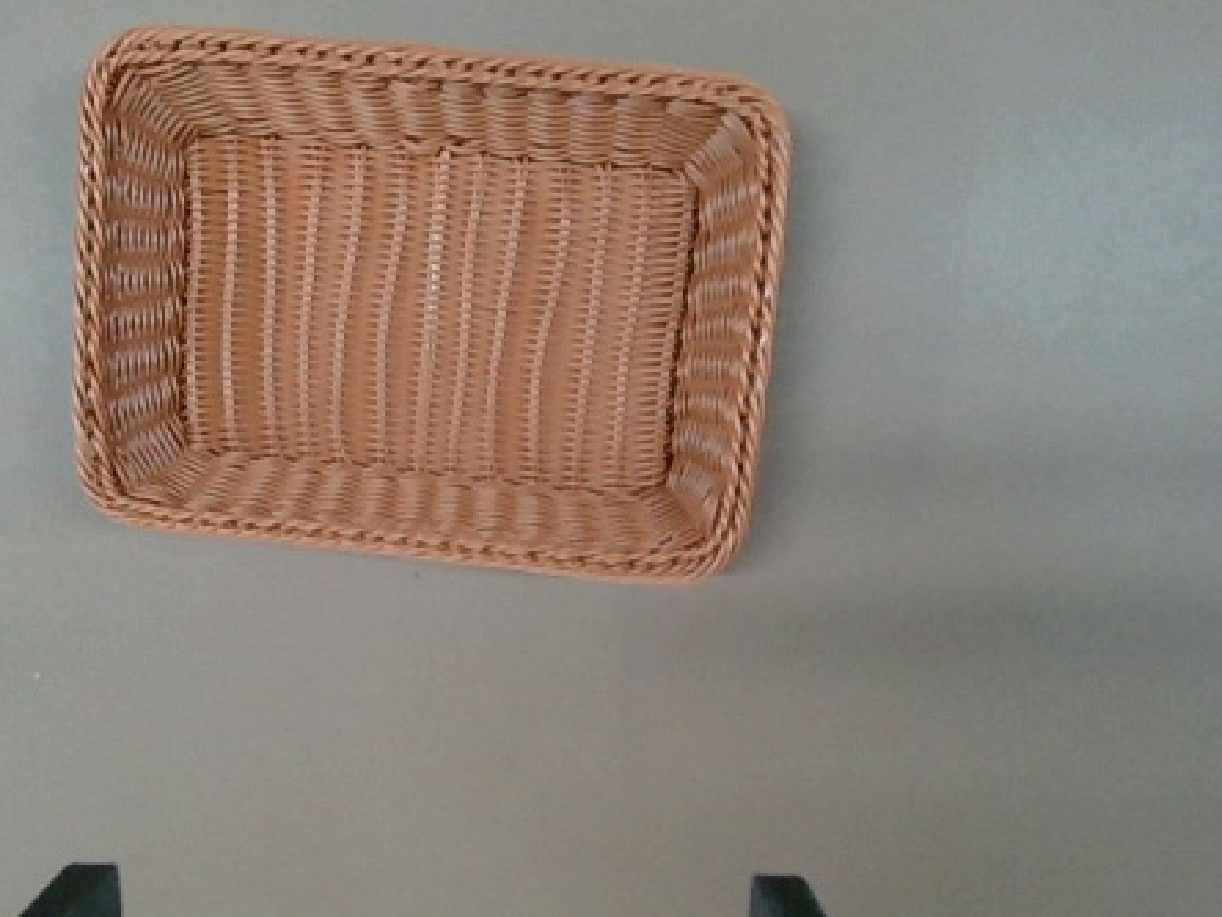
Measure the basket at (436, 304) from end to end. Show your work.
Physical span ≈ 34.4 cm
Endpoints: (78, 272), (769, 335)
Span in the image = sqrt((769 - 78)^2 + (335 - 272)^2) = 694 px
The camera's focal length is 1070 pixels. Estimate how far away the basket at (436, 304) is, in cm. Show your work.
Distance from the camera = focal length * physical span / span in the image = 1070 * 34.4 / 694 = 53.0 cm
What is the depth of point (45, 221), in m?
0.581
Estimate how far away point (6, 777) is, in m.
0.633
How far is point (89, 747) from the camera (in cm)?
62.8
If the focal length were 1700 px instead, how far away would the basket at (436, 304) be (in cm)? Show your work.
Distance from the camera = focal length * physical span / span in the image = 1700 * 34.4 / 694 = 84.3 cm
